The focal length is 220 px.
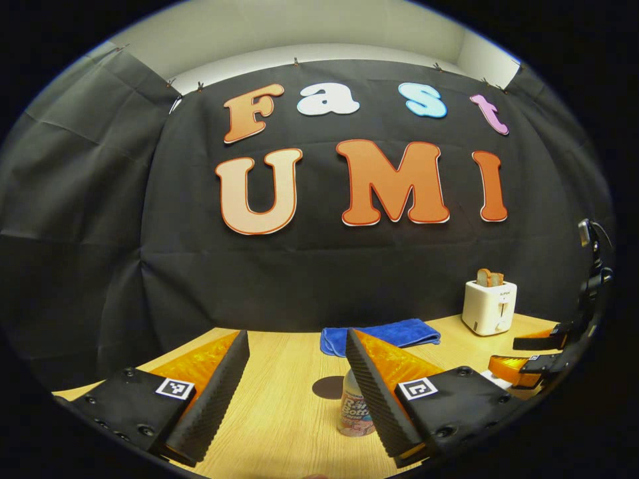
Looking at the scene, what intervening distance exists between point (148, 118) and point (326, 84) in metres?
0.82

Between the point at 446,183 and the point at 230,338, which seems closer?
the point at 230,338

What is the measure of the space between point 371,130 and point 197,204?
2.155 feet

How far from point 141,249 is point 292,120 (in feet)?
2.60

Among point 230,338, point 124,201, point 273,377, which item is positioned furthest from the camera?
point 124,201

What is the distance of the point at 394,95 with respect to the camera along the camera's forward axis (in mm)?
615

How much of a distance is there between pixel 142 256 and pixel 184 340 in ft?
1.36

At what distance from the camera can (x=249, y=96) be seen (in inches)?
25.73

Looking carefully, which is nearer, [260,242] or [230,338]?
[230,338]

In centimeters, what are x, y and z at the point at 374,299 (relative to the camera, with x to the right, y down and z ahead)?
(17.1, 20.4, 61.2)

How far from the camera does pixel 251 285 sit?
0.62 meters

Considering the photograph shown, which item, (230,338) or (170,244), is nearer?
(230,338)

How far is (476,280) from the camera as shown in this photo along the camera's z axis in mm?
579

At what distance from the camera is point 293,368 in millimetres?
403

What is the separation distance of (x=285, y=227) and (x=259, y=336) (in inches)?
15.67

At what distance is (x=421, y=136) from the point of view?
2.036ft

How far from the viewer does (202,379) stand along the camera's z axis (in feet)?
0.22

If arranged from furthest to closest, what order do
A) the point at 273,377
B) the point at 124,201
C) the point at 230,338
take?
1. the point at 124,201
2. the point at 273,377
3. the point at 230,338

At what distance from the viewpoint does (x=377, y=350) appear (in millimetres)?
109

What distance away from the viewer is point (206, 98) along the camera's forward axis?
0.66 meters

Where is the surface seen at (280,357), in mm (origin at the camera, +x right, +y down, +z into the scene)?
(-91, 342, 459)

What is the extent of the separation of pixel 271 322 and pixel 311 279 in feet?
0.68

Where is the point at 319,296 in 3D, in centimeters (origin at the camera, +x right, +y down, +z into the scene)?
(0.1, 19.1, 61.1)
